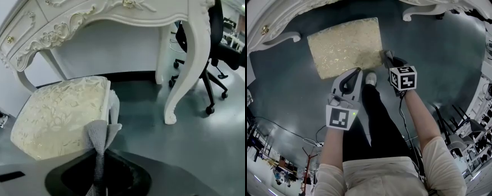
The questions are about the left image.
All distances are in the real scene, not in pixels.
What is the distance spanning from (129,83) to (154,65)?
270 mm

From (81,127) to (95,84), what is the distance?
0.114 meters

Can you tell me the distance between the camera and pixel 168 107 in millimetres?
456

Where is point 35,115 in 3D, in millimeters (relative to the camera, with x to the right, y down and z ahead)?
(-232, 42, 152)

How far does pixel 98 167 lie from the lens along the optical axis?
8.2 centimetres

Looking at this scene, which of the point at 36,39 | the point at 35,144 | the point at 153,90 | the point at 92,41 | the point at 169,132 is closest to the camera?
the point at 35,144

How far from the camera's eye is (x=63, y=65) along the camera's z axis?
0.724 metres

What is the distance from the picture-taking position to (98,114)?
15.9 cm

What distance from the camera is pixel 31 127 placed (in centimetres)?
12.8

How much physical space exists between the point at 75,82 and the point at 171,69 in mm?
1008

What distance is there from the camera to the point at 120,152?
0.090 m

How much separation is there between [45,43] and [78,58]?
0.520 meters

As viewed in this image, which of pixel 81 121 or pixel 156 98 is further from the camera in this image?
pixel 156 98

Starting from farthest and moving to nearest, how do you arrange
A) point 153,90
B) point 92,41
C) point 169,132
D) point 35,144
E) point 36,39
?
point 153,90 → point 92,41 → point 169,132 → point 36,39 → point 35,144

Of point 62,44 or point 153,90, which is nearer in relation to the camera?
point 62,44

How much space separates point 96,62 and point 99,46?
15.4cm

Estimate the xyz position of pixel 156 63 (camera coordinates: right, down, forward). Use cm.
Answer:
(27.2, -26.8, 64.5)

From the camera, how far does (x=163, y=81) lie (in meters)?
0.775

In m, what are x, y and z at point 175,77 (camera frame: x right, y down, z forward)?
(0.468, -0.181, 0.724)

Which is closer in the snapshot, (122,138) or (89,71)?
(122,138)

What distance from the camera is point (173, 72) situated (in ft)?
2.875

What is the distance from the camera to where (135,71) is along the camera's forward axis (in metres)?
0.774

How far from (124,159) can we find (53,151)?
0.418 ft
